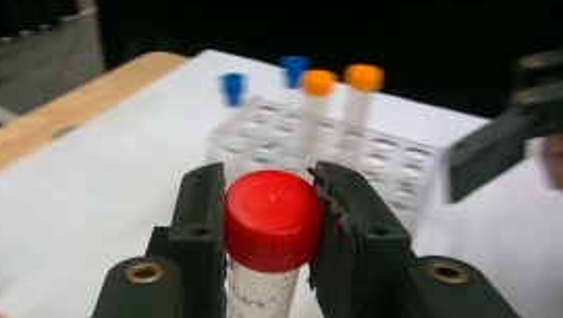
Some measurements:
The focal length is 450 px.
**Question:** Estimate the real-world distance between the point at (57, 150) and the red-capped tube at (264, 289). In centimeters, please.
**Answer:** Approx. 38 centimetres

**Question:** At what distance from the camera does the red-capped tube at (264, 289) appear? In centimeters, please.
**Answer:** Approx. 10 centimetres

**Question:** Distance between the point at (61, 67) and the point at (460, 229) please
In centimeters, please.
**Answer:** Approx. 197 centimetres

**Question:** Please report the distance between the lens and the point at (61, 67). In centimeters, please.
**Answer:** Approx. 192 centimetres

